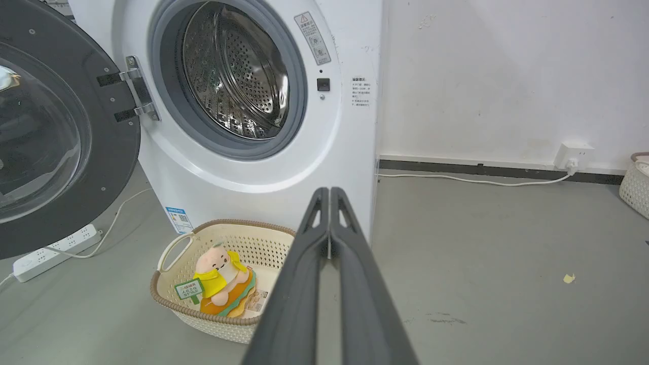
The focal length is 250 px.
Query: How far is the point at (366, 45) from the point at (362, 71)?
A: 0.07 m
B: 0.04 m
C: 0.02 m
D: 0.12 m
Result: B
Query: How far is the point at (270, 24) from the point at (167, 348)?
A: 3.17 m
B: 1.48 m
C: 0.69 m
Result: C
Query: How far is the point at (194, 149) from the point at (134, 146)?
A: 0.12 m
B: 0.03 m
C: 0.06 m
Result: A
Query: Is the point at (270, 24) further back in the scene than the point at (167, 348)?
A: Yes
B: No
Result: B
